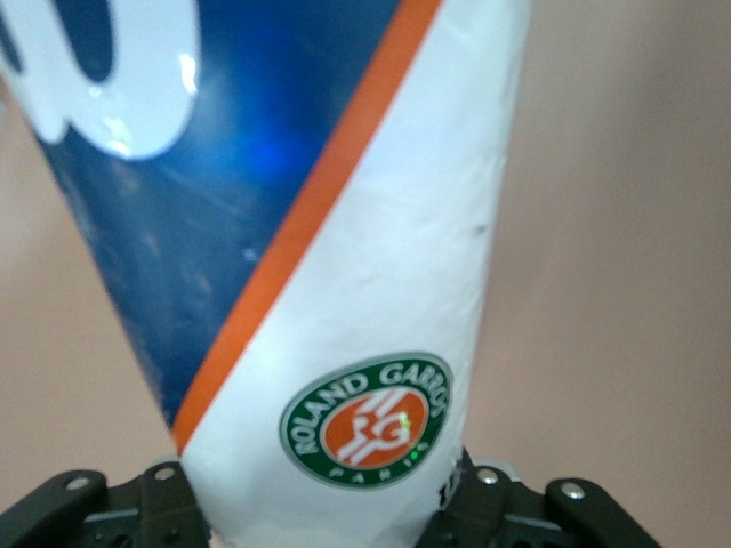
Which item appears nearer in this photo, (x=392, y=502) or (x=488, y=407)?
(x=392, y=502)

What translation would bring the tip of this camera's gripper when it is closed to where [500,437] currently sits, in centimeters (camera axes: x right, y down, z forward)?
(9.5, 3.9, 11.7)

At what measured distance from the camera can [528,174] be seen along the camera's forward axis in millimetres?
290

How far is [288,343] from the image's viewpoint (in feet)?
0.200

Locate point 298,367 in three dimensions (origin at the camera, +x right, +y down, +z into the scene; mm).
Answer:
(-10, 13, 63)

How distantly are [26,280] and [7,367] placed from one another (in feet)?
0.229

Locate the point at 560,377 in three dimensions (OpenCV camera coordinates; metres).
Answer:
(0.121, 0.062, 0.279)

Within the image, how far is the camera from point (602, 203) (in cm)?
28.2

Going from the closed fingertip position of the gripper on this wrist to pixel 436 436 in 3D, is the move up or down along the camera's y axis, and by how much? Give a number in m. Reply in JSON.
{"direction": "up", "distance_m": 0.034}

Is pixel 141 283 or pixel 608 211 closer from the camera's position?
pixel 141 283

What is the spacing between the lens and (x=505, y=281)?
0.943 ft

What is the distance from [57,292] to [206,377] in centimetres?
35.3

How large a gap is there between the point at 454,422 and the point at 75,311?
0.353 m

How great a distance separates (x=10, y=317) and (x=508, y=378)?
0.381 meters

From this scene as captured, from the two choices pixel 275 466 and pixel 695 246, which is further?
pixel 695 246

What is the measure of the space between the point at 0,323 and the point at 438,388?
16.21 inches

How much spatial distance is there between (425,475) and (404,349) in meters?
0.031

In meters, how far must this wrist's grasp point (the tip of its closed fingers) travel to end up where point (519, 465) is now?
0.165

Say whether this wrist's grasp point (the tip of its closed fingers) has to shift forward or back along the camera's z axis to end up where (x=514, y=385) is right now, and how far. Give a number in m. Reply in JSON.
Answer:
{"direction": "forward", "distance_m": 0.118}

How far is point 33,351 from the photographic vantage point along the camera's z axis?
1.125ft

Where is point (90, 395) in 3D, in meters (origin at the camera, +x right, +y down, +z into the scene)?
(-0.210, 0.088, 0.332)

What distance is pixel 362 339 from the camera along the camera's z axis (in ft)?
0.205

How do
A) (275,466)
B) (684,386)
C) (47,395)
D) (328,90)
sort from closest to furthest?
(328,90) < (275,466) < (684,386) < (47,395)

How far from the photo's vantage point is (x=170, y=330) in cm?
6.3

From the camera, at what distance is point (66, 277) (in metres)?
0.342

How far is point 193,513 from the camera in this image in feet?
0.300

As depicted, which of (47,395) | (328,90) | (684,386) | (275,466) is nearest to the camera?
(328,90)
